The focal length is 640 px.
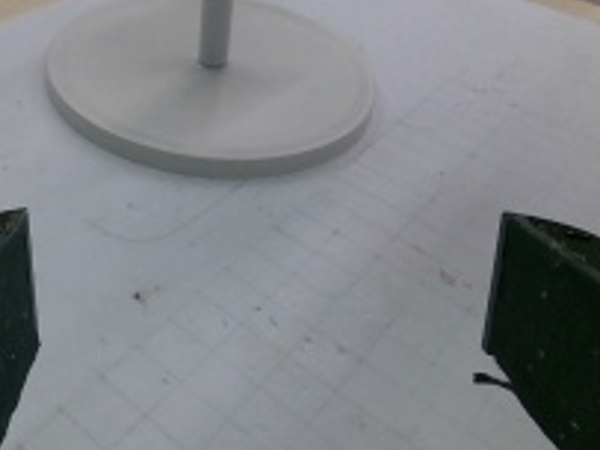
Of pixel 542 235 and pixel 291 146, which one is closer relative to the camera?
pixel 542 235

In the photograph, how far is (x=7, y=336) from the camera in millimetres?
83

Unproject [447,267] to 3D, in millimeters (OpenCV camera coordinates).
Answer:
(69, 21, 325)

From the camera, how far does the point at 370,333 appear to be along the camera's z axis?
28.4 cm

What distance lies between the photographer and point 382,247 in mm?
326

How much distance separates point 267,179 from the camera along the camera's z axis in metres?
0.347

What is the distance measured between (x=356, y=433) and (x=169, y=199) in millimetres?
146

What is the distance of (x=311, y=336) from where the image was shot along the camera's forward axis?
27.6cm

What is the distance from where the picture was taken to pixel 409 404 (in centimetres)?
26.1

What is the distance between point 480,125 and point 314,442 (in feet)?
0.855

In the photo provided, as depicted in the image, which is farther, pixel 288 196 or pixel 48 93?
pixel 48 93

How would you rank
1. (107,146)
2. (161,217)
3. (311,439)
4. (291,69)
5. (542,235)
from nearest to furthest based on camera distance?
(542,235)
(311,439)
(161,217)
(107,146)
(291,69)

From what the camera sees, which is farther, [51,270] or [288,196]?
[288,196]

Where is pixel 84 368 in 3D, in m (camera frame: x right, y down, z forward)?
(-0.084, 0.056, 0.240)

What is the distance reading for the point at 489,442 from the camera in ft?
0.842

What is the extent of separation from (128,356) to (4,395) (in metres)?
0.172

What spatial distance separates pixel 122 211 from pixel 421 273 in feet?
0.481

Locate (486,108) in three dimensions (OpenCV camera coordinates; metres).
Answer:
(0.120, -0.078, 0.448)

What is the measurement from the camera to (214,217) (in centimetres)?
31.7

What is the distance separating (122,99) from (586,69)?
354mm

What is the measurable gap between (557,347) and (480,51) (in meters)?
0.455

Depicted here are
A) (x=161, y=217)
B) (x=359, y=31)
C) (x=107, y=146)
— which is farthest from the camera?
(x=359, y=31)

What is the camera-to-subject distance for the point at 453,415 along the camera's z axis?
0.262 m
